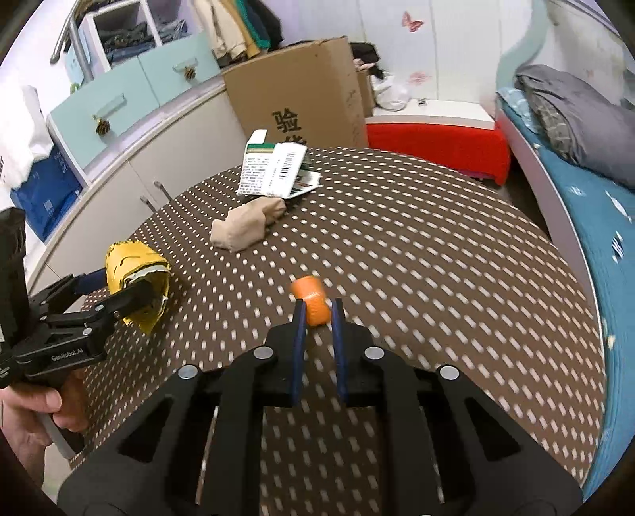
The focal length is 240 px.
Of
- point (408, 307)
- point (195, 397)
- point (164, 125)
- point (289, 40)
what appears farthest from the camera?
point (289, 40)

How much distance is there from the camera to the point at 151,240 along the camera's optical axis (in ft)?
0.872

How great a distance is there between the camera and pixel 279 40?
90.7 centimetres

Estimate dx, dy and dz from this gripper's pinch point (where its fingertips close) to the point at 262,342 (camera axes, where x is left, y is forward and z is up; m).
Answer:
(0.038, 0.019, -0.027)

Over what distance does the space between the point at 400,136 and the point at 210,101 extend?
0.903 m

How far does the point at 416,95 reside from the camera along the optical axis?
1.184 m

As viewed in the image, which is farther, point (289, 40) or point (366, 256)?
point (289, 40)

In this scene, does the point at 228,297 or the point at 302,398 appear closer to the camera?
the point at 302,398

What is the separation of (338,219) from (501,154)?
1.270 meters

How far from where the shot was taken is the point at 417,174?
22.1 cm

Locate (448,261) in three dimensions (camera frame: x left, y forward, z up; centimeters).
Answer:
(-9.1, 15.4, -1.2)

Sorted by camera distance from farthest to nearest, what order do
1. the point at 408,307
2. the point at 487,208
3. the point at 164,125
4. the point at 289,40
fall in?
the point at 289,40, the point at 164,125, the point at 487,208, the point at 408,307

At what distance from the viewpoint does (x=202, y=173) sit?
2.644ft

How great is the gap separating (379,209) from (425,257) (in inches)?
2.45

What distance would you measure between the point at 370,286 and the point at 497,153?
129.2 centimetres

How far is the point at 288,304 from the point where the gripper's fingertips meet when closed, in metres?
0.041

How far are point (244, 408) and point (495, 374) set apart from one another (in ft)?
0.433

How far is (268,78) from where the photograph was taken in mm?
721

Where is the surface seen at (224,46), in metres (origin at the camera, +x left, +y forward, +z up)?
(0.419, 0.754, 0.877)

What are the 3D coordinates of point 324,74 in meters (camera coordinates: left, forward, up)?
(-0.021, 0.672, 0.568)

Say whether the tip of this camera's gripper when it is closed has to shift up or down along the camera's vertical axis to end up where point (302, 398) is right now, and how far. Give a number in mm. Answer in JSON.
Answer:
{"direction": "down", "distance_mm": 51}

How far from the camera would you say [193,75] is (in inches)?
27.71

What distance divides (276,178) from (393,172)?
0.116 m

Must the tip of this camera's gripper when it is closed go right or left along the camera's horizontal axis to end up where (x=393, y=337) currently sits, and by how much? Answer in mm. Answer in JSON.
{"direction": "right", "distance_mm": 43}

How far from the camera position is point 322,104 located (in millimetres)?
774

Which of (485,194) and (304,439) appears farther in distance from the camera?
(485,194)

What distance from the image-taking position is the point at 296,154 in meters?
0.215
